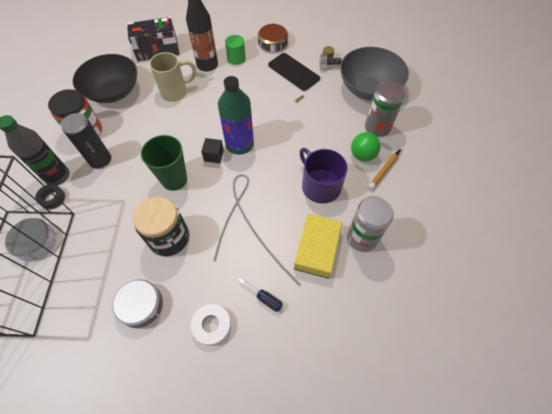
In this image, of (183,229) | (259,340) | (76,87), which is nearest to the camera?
(259,340)

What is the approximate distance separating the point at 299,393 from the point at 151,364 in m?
0.267

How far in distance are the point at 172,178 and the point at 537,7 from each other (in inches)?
48.08

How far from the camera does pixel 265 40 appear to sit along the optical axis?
101.4 cm

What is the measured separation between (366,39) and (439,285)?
2.384ft

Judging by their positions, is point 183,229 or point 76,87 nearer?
point 183,229

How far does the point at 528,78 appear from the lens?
99.3 centimetres

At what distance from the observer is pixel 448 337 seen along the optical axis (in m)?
0.679

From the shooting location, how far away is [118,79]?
3.231ft

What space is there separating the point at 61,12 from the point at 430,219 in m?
1.215

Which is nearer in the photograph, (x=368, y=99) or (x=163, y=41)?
(x=368, y=99)

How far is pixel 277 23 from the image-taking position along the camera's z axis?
110.2cm

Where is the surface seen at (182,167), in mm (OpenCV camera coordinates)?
(-196, -83, 775)

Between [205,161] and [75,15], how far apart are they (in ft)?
2.293

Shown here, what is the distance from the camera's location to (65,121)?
2.457ft

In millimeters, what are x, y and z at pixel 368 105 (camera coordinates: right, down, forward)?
(237, -260, 947)

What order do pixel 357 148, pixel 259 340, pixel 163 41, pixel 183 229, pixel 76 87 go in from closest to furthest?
pixel 259 340, pixel 183 229, pixel 357 148, pixel 76 87, pixel 163 41

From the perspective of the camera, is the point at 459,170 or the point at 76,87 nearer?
the point at 459,170

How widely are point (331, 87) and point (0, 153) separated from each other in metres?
0.831

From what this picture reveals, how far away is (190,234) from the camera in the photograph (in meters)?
0.777

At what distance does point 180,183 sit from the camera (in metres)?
0.809

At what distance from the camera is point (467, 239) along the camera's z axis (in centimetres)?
77.1

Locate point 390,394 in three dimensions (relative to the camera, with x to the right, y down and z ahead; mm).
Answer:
(198, 322, 635)
